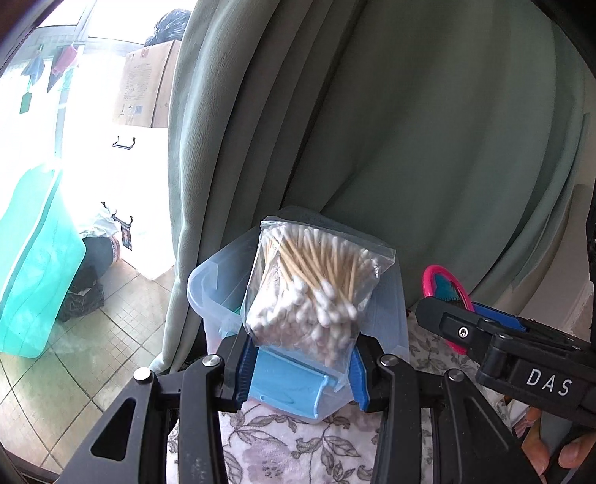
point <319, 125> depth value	36.4 centimetres
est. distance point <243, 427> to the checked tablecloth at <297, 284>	no checked tablecloth in this image
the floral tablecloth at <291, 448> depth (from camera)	24.2 centimetres
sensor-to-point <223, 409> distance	6.1 centimetres
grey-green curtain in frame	YES
